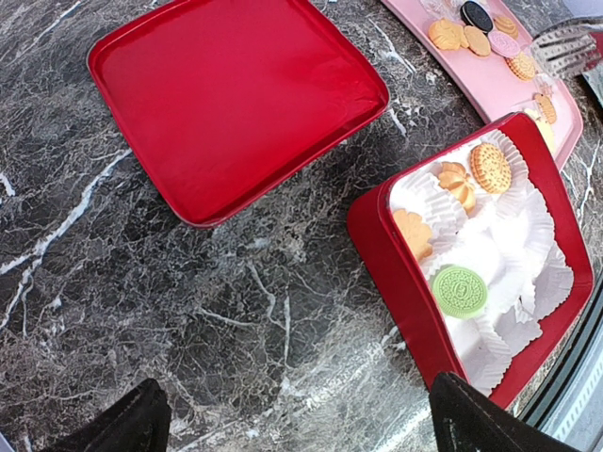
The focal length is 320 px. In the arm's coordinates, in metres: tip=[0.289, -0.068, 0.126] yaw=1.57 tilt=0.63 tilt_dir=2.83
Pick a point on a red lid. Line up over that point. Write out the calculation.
Red lid: at (227, 94)
Spot straight below the gripper: (261, 340)
Offset right in the image ~ -0.027 m
Offset up in the image ~ 0.172 m
Image right, in the arm's axes = (cos(yaw), sin(yaw)) = (cos(1.57), sin(1.57)) = (0.001, 1.000)
Image up, in the arm's axes = (-sin(yaw), cos(yaw)) = (-1.000, 0.001)
Move = offset right * image right + offset up * image up = -0.027 * (0.001, 1.000) + 0.172 * (-1.000, 0.001) = (-0.172, -0.027) m
Goal = tip + move = (0.289, -0.068) + (-0.172, -0.027) = (0.117, -0.095) m
Length of the move = sqrt((-0.172)**2 + (-0.027)**2) = 0.174 m
Already lined up (within 0.02 m)? 0.174 >= 0.02, so no
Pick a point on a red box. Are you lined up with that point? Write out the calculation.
Red box: at (397, 273)
Spot straight below the gripper: (261, 340)
Offset right in the image ~ 0.076 m
Offset up in the image ~ 0.041 m
Image right, in the arm's axes = (cos(yaw), sin(yaw)) = (cos(1.57), sin(1.57)) = (0.001, 1.000)
Image up, in the arm's axes = (-sin(yaw), cos(yaw)) = (-1.000, 0.001)
Move = offset right * image right + offset up * image up = 0.076 * (0.001, 1.000) + 0.041 * (-1.000, 0.001) = (-0.041, 0.076) m
Goal = tip + move = (0.289, -0.068) + (-0.041, 0.076) = (0.248, 0.008) m
Length of the move = sqrt((-0.041)**2 + 0.076**2) = 0.086 m
Lined up (within 0.02 m)? 0.086 >= 0.02, so no
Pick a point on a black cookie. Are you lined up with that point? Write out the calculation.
Black cookie: at (474, 14)
Spot straight below the gripper: (261, 340)
Offset right in the image ~ 0.238 m
Offset up in the image ~ 0.331 m
Image right, in the arm's axes = (cos(yaw), sin(yaw)) = (cos(1.57), sin(1.57)) = (0.001, 1.000)
Image up, in the arm's axes = (-sin(yaw), cos(yaw)) = (-1.000, 0.001)
Move = offset right * image right + offset up * image up = 0.238 * (0.001, 1.000) + 0.331 * (-1.000, 0.001) = (-0.331, 0.238) m
Goal = tip + move = (0.289, -0.068) + (-0.331, 0.238) = (-0.042, 0.170) m
Length of the move = sqrt((-0.331)**2 + 0.238**2) = 0.408 m
Lined up (within 0.02 m)? 0.408 >= 0.02, so no
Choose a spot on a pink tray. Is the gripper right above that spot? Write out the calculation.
Pink tray: at (491, 87)
Spot straight below the gripper: (261, 340)
Offset right in the image ~ 0.239 m
Offset up in the image ~ 0.231 m
Image right, in the arm's axes = (cos(yaw), sin(yaw)) = (cos(1.57), sin(1.57)) = (0.001, 1.000)
Image up, in the arm's axes = (-sin(yaw), cos(yaw)) = (-1.000, 0.001)
Move = offset right * image right + offset up * image up = 0.239 * (0.001, 1.000) + 0.231 * (-1.000, 0.001) = (-0.231, 0.239) m
Goal = tip + move = (0.289, -0.068) + (-0.231, 0.239) = (0.058, 0.171) m
Length of the move = sqrt((-0.231)**2 + 0.239**2) = 0.332 m
Lined up (within 0.02 m)? 0.332 >= 0.02, so no
